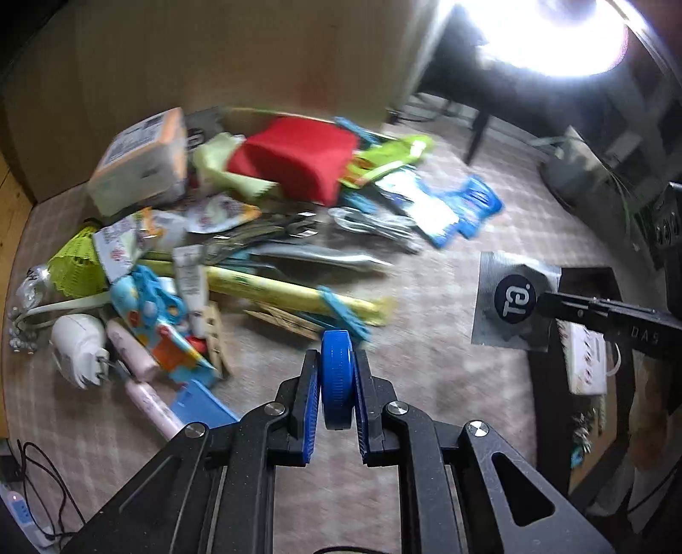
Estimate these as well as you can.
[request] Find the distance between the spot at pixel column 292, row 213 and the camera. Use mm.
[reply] 192mm
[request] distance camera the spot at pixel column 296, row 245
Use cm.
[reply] 19.3cm
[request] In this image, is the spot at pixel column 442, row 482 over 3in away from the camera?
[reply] No
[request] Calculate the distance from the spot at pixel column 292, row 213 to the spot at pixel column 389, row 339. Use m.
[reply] 0.121m
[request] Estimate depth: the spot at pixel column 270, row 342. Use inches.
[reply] 7.0in
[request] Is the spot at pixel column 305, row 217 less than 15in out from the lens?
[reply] Yes
